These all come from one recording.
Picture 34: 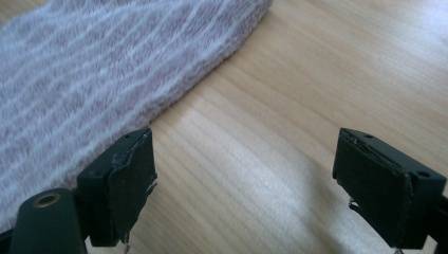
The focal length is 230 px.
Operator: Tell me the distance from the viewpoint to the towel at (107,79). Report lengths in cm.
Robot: Its depth is about 13.1 centimetres.
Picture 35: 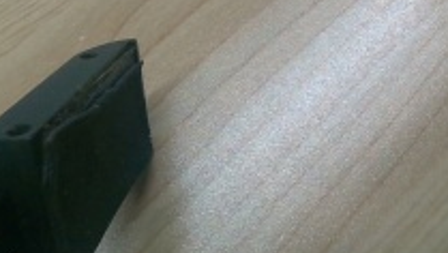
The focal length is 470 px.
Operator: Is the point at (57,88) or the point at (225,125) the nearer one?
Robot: The point at (57,88).
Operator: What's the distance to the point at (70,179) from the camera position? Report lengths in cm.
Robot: Approximately 7.2 centimetres.
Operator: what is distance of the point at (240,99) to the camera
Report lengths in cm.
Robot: Estimated at 10.9 centimetres.
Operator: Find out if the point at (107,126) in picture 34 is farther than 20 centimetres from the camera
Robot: nope
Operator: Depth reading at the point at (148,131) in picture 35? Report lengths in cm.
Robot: Estimated at 10.7 centimetres.
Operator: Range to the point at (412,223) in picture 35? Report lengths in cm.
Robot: Looks like 9.5 centimetres.
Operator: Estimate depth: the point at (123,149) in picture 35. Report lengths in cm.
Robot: It's about 8.6 centimetres away.
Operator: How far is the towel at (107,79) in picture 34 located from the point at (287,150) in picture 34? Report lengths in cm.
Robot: Roughly 10.8 centimetres in a straight line.
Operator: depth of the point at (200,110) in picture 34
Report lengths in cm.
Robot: 13.4 centimetres, roughly.
